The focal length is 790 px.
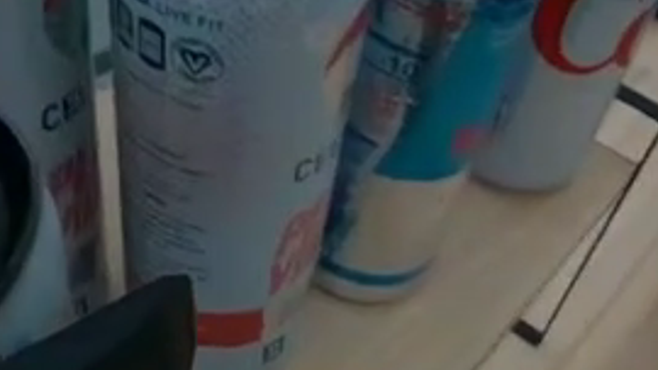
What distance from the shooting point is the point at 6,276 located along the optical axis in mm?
88

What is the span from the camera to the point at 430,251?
275mm

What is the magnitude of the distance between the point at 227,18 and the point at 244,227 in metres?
0.06

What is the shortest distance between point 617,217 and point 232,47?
0.46m

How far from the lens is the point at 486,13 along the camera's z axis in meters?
0.20

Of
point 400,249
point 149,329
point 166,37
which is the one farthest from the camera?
point 400,249

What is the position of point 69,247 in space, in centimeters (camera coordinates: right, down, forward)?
(-6.9, 1.7, 21.8)

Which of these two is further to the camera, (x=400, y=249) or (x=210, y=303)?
(x=400, y=249)

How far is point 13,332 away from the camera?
0.09 m

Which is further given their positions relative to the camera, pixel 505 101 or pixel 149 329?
pixel 505 101

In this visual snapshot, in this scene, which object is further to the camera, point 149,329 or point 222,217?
point 222,217

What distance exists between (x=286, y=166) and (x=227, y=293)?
1.85 inches

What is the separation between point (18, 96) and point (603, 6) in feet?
0.62

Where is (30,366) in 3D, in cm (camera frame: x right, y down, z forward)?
(-2.8, 1.7, 7.8)

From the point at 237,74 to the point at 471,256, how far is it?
17.2 cm

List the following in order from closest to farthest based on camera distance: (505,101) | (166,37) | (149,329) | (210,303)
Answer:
1. (149,329)
2. (166,37)
3. (210,303)
4. (505,101)

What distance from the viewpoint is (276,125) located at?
17.3 cm

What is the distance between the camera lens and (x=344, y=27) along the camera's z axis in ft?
0.54

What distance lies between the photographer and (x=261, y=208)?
0.625 feet

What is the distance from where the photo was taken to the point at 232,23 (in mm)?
152

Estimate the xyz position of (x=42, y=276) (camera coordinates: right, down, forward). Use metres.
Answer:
(-0.033, 0.011, 0.094)

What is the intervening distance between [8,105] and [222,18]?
0.186ft

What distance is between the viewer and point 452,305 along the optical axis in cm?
29.0
